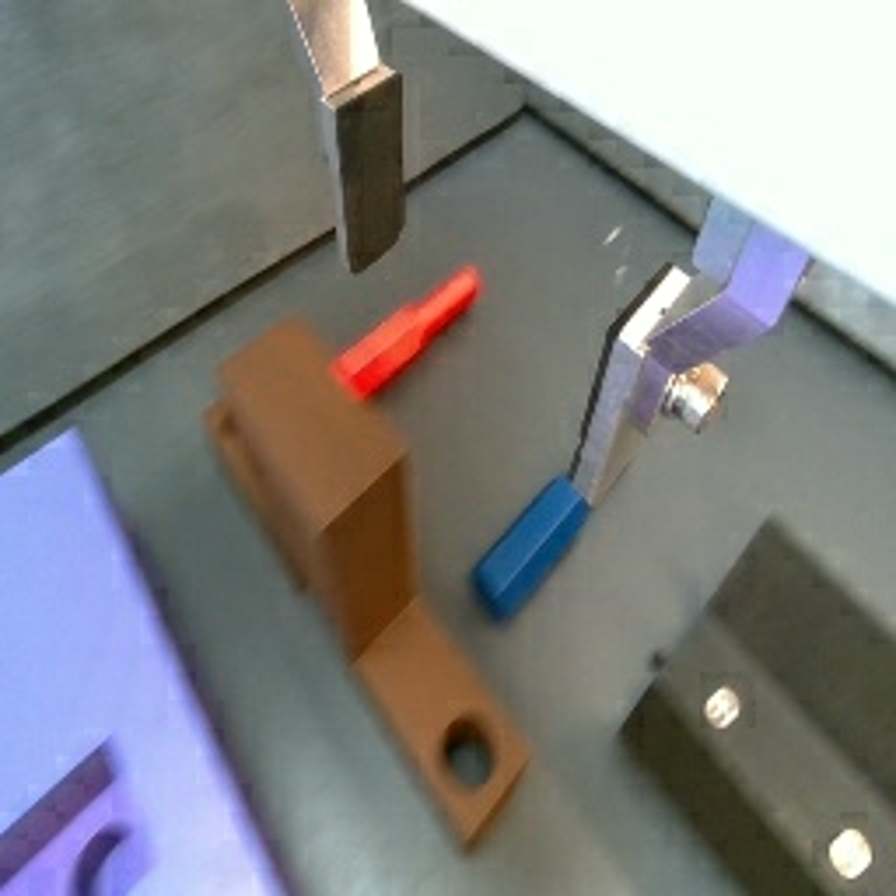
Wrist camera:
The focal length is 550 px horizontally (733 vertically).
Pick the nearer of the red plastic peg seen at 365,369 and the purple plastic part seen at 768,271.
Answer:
purple plastic part
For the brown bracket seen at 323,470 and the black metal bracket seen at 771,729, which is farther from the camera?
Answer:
black metal bracket
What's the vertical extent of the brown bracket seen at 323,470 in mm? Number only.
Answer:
100
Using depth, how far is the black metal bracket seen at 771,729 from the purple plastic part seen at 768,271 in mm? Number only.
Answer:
178
